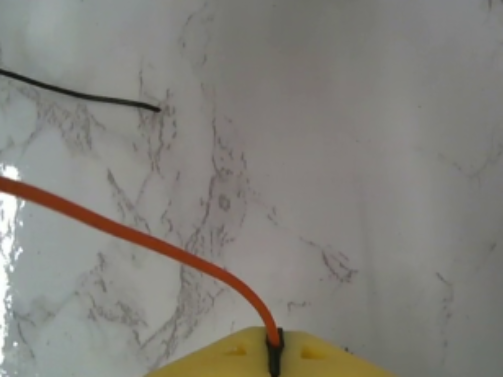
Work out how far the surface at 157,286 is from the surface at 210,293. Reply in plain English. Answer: Estimated: 1.7 cm.
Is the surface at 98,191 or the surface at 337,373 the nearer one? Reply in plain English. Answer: The surface at 337,373 is closer to the camera.
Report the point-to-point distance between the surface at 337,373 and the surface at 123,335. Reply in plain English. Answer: Around 8.7 cm, point to point.
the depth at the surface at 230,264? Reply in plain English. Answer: I'd say 14.3 cm.
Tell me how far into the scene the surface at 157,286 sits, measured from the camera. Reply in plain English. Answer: The surface at 157,286 sits about 14.1 cm away.
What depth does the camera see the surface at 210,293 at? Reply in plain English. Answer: Somewhere near 14.0 cm.
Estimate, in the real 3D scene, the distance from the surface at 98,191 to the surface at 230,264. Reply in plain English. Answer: Close to 5.1 cm.
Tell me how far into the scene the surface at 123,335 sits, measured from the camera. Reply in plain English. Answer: That's 13.6 cm.
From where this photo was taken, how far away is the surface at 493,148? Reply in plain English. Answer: The depth is 15.7 cm.
